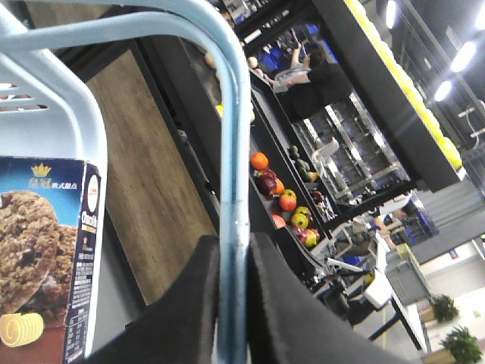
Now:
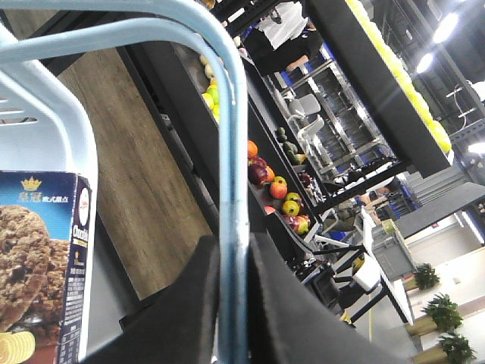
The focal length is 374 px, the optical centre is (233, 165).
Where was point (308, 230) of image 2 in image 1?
[317, 244]
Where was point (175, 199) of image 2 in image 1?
[185, 206]
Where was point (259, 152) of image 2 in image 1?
[270, 165]
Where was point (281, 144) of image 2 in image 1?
[293, 161]
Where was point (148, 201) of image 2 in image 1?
[160, 207]
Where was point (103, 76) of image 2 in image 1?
[123, 87]
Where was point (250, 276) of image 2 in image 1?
on the gripper
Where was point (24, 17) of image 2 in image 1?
hidden
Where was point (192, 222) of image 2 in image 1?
[200, 229]
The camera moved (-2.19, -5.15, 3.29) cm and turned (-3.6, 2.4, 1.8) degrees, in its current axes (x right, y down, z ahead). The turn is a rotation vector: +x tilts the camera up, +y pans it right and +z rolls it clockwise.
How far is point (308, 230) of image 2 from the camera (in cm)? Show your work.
Match in image 1: (317, 244)
Lens distortion: small
Without the rotation = (317, 244) rotated by (3.6, -2.4, -1.8) degrees = (302, 217)
Disparity in y = 217 - 230 = -13 px
Pixels from centre = 217 - 165 = 52 px
Depth = (focal length * move down - pixels from centre * move ahead) / disparity = (374 * (-5.15) - 52 * 3.29) / (-13) = (-1926.1 - 171.08) / (-13) = -2097.18 / (-13) = 161.3 cm
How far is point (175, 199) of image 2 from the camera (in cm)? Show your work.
Match in image 1: (185, 206)
Lens distortion: small
Without the rotation = (185, 206) rotated by (3.6, -2.4, -1.8) degrees = (170, 184)
Disparity in y = 184 - 199 = -15 px
Pixels from centre = 184 - 165 = 19 px
Depth = (focal length * move down - pixels from centre * move ahead) / disparity = (374 * (-5.15) - 19 * 3.29) / (-15) = (-1926.1 - 62.51) / (-15) = -1988.61 / (-15) = 132.6 cm
